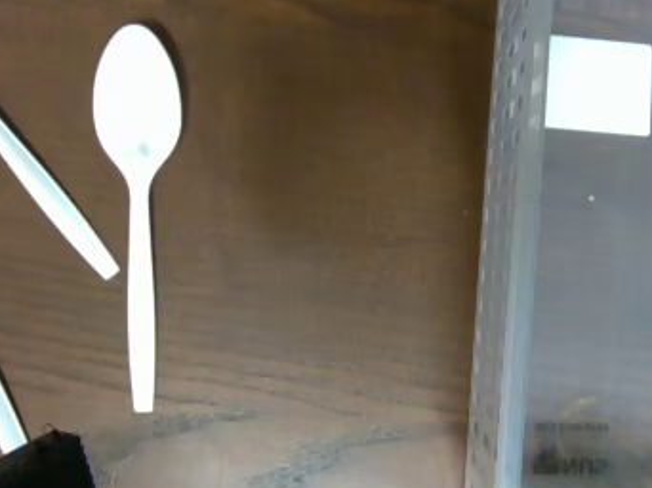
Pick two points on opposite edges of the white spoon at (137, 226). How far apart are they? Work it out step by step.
Physical size ≈ 17.3 cm
Endpoints: (137, 25), (137, 410)
Size in pixels = 410 − 25 = 385 px
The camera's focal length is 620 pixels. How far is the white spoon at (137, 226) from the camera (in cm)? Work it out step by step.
Depth = focal length × physical size ÷ size in pixels = 620 × 17.3 ÷ 385 = 27.9 cm
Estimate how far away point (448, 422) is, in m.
0.292
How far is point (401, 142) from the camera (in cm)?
29.2
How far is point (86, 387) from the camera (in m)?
0.275
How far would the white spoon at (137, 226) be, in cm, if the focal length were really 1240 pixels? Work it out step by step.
Depth = focal length × physical size ÷ size in pixels = 1240 × 17.3 ÷ 385 = 55.7 cm
